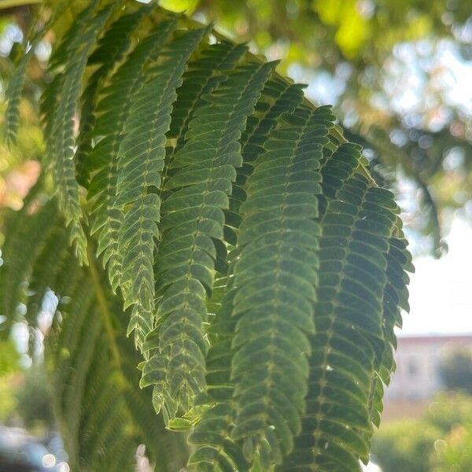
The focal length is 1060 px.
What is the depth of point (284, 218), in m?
0.296
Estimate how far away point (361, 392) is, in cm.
28.1
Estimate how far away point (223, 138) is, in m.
0.320
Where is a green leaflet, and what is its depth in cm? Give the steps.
Location: (278, 283)
Opposite edges: (272, 459), (300, 107)
Size in the image = √((300 − 272)² + (459 − 107)²) = 353 px
True size ≈ 9.5 cm
Distance from the camera = focal length × true size ÷ size in the image = 1060 × 9.5 ÷ 353 = 28.5 cm
